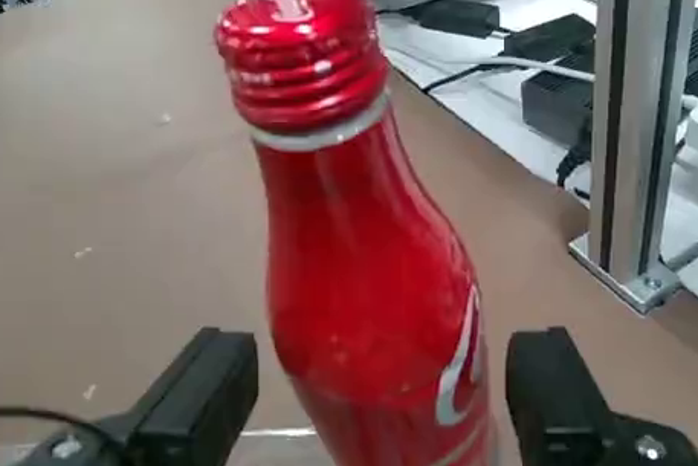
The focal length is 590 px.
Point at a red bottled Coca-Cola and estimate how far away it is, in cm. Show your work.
Position in the image: (373, 292)
Edges: (268, 272), (456, 236)
Span in the image = sqrt((456 - 268)**2 + (272 - 236)**2) = 191 px
Actual span ~ 4.2 cm
Distance from the camera = focal length * actual span / span in the image = 590 * 4.2 / 191 = 13.0 cm
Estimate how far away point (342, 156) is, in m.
0.106
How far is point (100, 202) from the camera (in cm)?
63.1
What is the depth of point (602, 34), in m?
0.340
